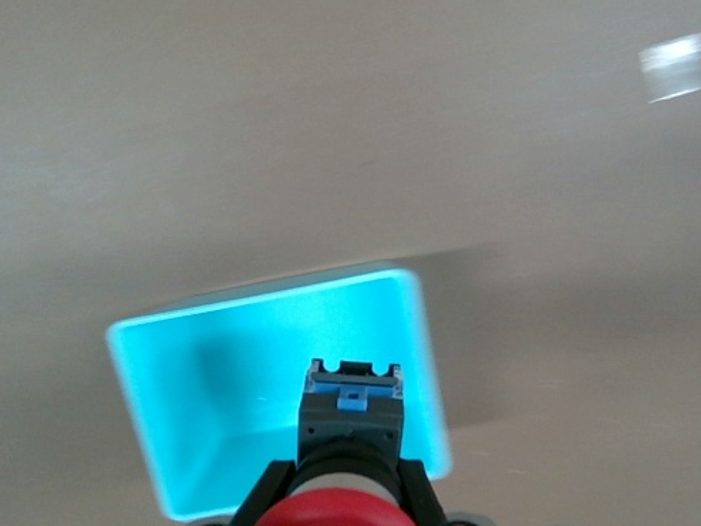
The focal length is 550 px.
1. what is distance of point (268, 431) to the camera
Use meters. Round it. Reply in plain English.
About 0.34 metres from the camera.
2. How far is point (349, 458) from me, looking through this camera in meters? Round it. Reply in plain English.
Approximately 0.14 metres.
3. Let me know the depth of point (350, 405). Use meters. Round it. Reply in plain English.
0.16 metres or so.
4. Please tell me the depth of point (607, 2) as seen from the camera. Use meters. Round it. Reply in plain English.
About 0.29 metres from the camera.
